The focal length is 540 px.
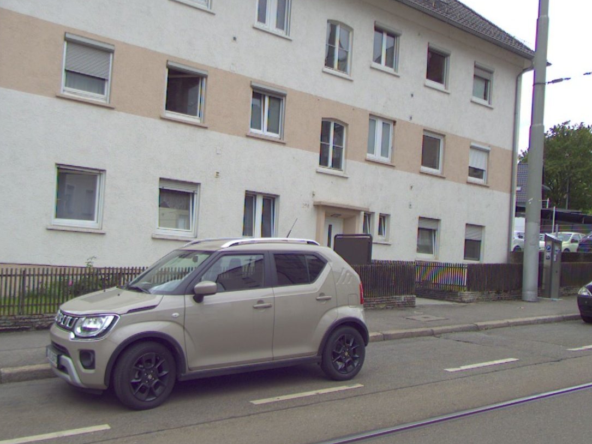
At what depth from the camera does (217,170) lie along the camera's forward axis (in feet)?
46.8

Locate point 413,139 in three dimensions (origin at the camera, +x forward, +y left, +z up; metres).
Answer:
(18.99, -3.91, 2.68)

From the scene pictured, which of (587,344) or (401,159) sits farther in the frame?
(401,159)

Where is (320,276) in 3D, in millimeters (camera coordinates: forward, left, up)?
(6228, -265, -609)

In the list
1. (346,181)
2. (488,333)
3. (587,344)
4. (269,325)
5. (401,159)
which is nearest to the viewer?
(269,325)

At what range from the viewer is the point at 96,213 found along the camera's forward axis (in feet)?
40.5

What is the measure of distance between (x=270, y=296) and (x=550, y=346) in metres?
5.19

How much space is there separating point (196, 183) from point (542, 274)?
9.84 metres

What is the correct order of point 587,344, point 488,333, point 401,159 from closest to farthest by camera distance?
point 587,344 < point 488,333 < point 401,159

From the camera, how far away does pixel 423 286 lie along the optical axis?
14990 mm

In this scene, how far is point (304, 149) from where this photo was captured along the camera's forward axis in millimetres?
16041

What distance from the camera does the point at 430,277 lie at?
48.7 ft

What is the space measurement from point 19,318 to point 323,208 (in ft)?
33.7

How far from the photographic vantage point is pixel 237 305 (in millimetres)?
5412

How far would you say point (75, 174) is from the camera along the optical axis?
12467mm

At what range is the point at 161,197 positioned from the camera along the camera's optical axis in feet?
44.6

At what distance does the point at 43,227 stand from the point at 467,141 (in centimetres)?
1536

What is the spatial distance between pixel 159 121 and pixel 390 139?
8.22 m

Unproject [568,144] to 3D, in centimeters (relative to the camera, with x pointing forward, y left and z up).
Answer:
(6684, -3133, 860)

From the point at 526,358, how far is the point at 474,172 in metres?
16.9

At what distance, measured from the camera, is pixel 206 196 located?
1404 centimetres

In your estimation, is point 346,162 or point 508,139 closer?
point 346,162

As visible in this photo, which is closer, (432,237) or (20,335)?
(20,335)
